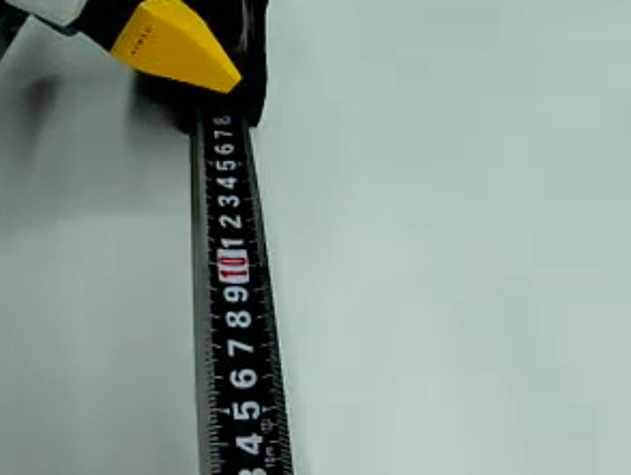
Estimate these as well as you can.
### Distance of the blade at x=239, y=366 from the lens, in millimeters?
122

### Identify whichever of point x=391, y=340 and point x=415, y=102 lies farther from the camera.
point x=415, y=102

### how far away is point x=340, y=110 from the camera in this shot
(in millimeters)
218

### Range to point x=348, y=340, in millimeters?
152

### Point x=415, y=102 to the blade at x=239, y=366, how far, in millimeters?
167

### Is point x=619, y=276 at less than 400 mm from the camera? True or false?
True

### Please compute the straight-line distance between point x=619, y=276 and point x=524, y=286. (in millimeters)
60

